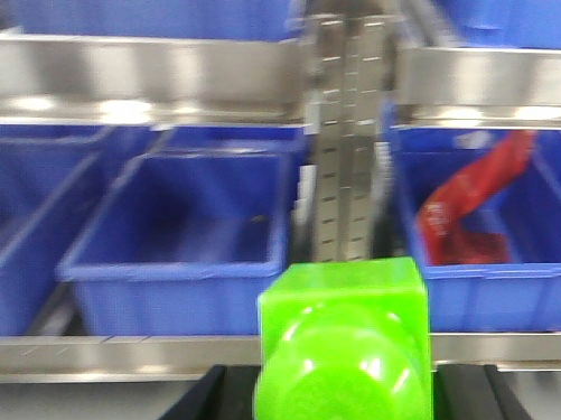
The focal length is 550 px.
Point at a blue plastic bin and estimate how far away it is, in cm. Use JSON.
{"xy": [177, 254], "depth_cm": 126.5}
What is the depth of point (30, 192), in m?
1.382
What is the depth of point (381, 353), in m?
0.095
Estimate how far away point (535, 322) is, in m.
1.063
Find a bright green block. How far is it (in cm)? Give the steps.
Location: (344, 394)
Opposite edges: (254, 403), (432, 395)
Apparent span = sqrt((432 - 254)^2 + (403 - 395)^2) = 178 px
True span: about 3.1 cm
Distance = focal length * true span / apparent span = 550 * 3.1 / 178 = 9.6 cm
